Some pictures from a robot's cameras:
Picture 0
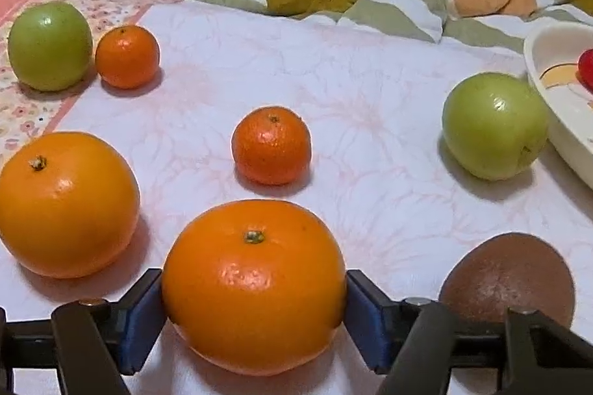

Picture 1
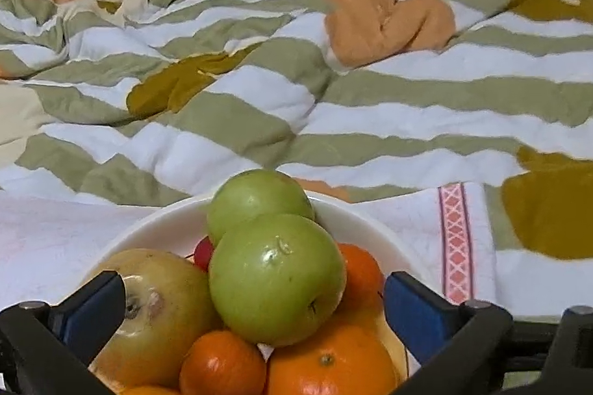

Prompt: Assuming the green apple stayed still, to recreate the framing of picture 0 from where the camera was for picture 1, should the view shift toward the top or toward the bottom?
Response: toward the bottom

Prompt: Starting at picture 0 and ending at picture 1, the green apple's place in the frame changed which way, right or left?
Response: left

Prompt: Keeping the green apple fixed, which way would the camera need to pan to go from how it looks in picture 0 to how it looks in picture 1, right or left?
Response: right

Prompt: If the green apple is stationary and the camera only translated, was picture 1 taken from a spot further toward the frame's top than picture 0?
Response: yes

